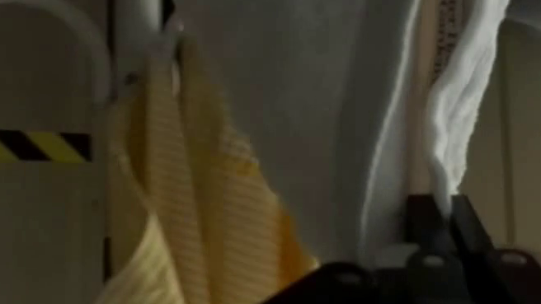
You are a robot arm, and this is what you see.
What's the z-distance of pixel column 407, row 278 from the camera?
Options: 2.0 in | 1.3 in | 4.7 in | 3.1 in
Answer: 4.7 in
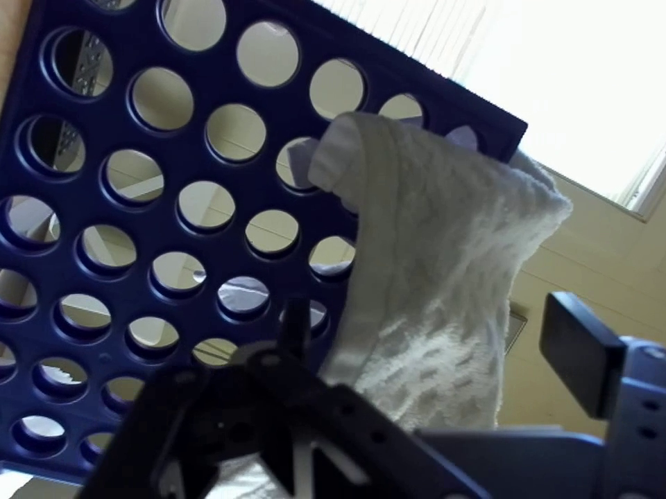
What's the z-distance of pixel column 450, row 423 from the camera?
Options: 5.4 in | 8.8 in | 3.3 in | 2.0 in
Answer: 8.8 in
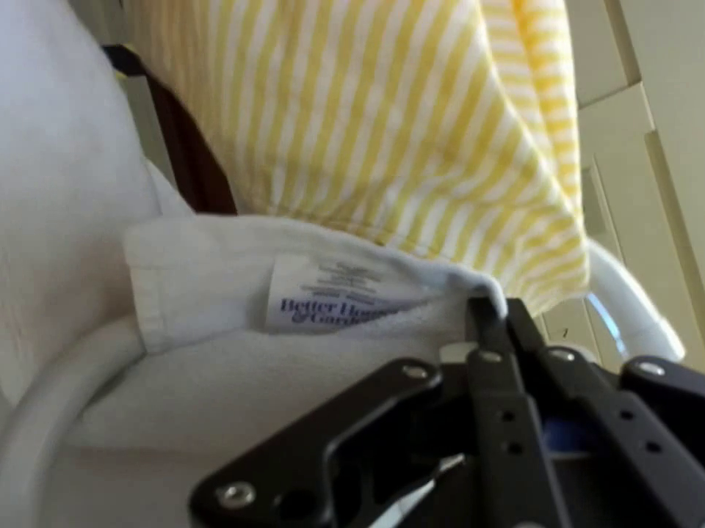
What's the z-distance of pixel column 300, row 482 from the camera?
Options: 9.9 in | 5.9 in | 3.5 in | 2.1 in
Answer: 3.5 in
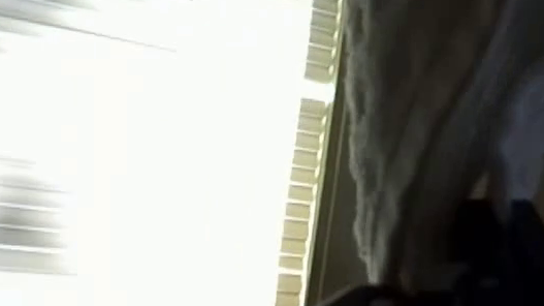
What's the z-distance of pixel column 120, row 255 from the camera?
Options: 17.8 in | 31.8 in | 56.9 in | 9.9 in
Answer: 31.8 in
